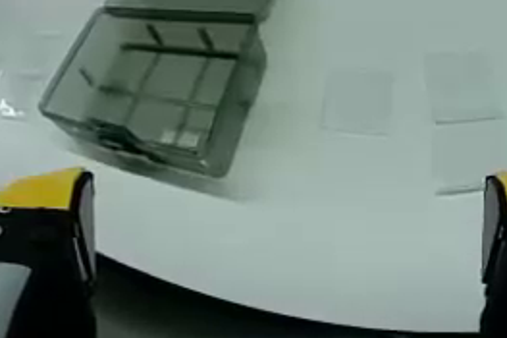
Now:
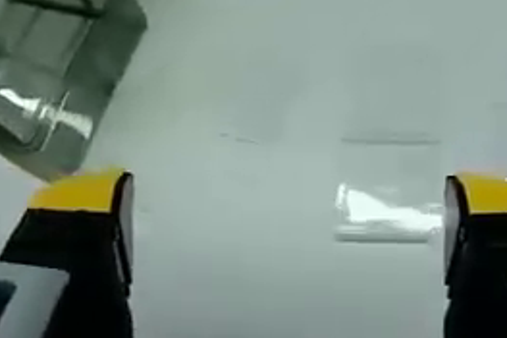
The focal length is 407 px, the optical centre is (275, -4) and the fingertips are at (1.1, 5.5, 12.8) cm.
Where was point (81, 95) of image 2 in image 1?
[227, 121]
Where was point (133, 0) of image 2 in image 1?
[259, 40]
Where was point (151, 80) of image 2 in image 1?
[276, 101]
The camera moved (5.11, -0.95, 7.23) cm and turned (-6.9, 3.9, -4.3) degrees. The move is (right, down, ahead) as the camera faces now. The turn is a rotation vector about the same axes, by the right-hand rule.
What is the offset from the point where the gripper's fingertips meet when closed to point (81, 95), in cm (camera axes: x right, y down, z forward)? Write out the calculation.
Match in image 1: (227, 121)
Lens distortion: too large to triangulate
Depth: about 19.5 cm
Right of the camera: about -10.3 cm
Down from the camera: about 5.3 cm
From the fingertips = (right, down, depth) - fingertips = (-10.3, 5.3, 19.5) - (1.1, 5.5, 12.8) = (-11.4, -0.2, 6.7) cm
Between the fingers? no
